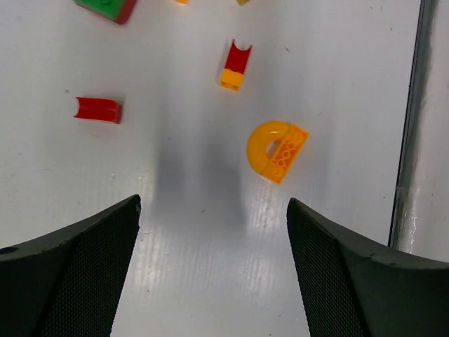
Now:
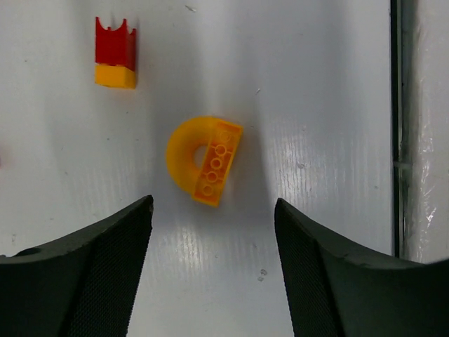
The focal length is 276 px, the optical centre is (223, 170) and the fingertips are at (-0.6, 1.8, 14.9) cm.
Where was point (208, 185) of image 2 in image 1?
[277, 169]
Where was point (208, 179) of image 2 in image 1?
[278, 164]
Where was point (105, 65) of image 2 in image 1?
[231, 71]
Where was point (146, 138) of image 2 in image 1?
[236, 127]
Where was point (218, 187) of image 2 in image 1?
[282, 171]
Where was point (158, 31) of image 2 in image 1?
[263, 58]
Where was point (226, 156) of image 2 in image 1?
[293, 151]
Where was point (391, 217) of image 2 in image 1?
[390, 221]
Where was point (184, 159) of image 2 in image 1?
[260, 148]
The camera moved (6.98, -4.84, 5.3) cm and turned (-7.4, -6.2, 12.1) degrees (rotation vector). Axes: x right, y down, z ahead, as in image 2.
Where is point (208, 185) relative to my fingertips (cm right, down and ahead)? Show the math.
In image 1: (277, 169)
Lens distortion: small
Without the rotation = (277, 169) rotated by (7.4, 6.2, -12.1) degrees = (304, 118)
Shift in x = 304 − 208 = 96 px
Pixels from centre = 304 − 223 = 81 px
Depth = (focal length × move right − pixels from centre × move ahead) ÷ shift = (276 × 6.98 − 81 × 5.3) ÷ 96 = (1926.48 − 429.3) ÷ 96 = 1497.18 ÷ 96 = 15.6 cm
Right of the camera = (x − centre x) × depth ÷ focal length = (208 − 223) × 15.6 ÷ 276 = -0.8 cm
Down from the camera = (y − centre y) × depth ÷ focal length = (185 − 170) × 15.6 ÷ 276 = 0.8 cm
From the fingertips = (right, down, depth) − fingertips = (-0.8, 0.8, 15.6) − (-0.6, 1.8, 14.9) = (-0.2, -1.0, 0.7) cm
Between the fingers? maybe
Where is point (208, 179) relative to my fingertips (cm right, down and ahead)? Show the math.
In image 1: (278, 164)
Lens distortion: small
Without the rotation = (278, 164) rotated by (7.4, 6.2, -12.1) degrees = (304, 112)
Shift in x = 304 − 208 = 96 px
Pixels from centre = 304 − 223 = 81 px
Depth = (focal length × move right − pixels from centre × move ahead) ÷ shift = (276 × 6.98 − 81 × 5.3) ÷ 96 = (1926.48 − 429.3) ÷ 96 = 1497.18 ÷ 96 = 15.6 cm
Right of the camera = (x − centre x) × depth ÷ focal length = (208 − 223) × 15.6 ÷ 276 = -0.8 cm
Down from the camera = (y − centre y) × depth ÷ focal length = (179 − 170) × 15.6 ÷ 276 = 0.5 cm
From the fingertips = (right, down, depth) − fingertips = (-0.8, 0.5, 15.6) − (-0.6, 1.8, 14.9) = (-0.2, -1.3, 0.7) cm
Between the fingers? maybe
